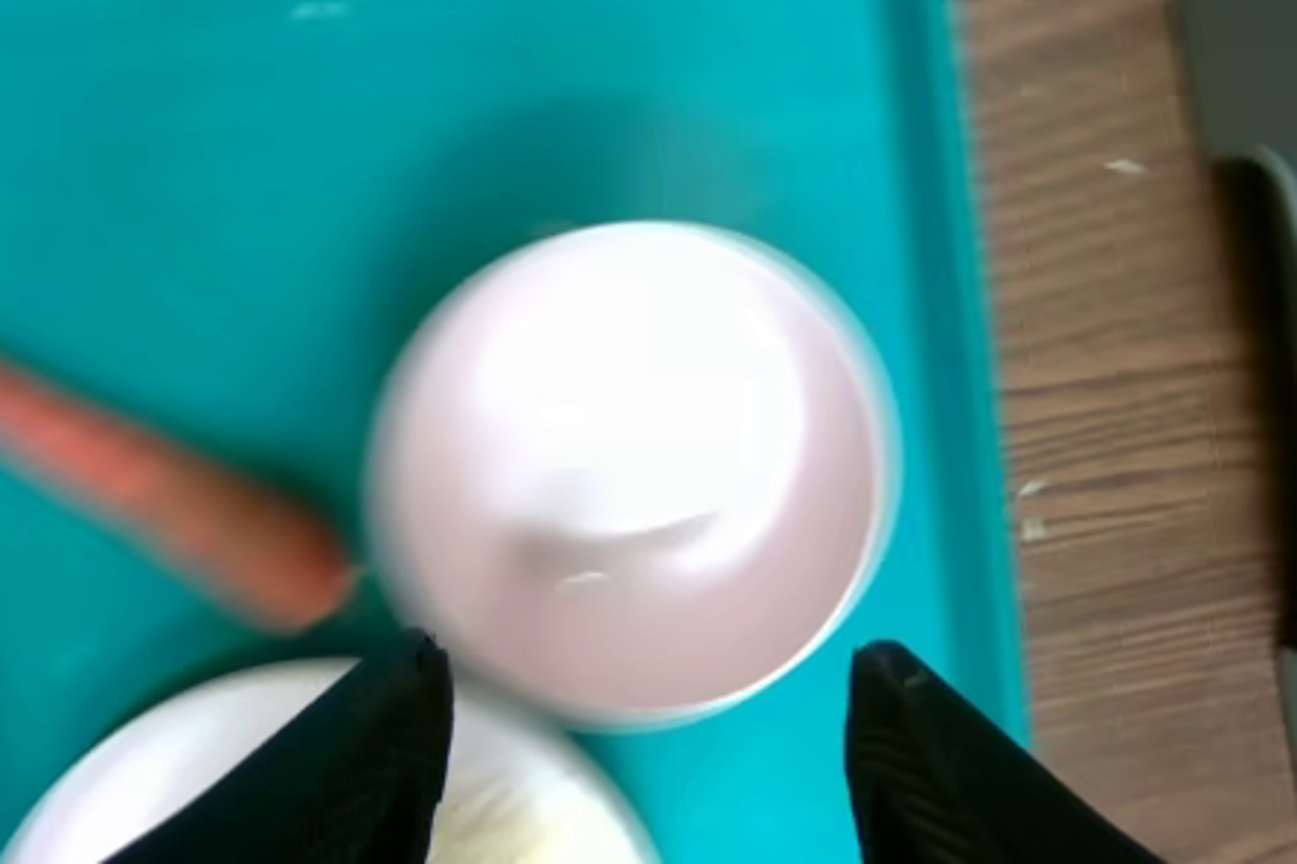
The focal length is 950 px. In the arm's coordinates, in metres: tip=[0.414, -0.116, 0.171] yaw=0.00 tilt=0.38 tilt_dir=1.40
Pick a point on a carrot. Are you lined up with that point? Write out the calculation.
Carrot: at (205, 516)
Where the gripper would land: (607, 413)
Offset right in the image ≈ -0.105 m
Offset up in the image ≈ -0.025 m
Image right, in the arm's axes = (cos(yaw), sin(yaw)) = (cos(0.00), sin(0.00)) = (1.000, 0.000)
Image up, in the arm's axes = (-sin(yaw), cos(yaw)) = (0.000, 1.000)
Move = offset right · image right + offset up · image up = -0.105 · (1.000, 0.000) + (-0.025) · (0.000, 1.000) = (-0.105, -0.025) m
Target = tip + move = (0.414, -0.116) + (-0.105, -0.025) = (0.309, -0.141) m
Length of the move = √((-0.105)² + (-0.025)²) = 0.108 m
Lined up (within 0.02 m)? 0.108 ≥ 0.02, so no
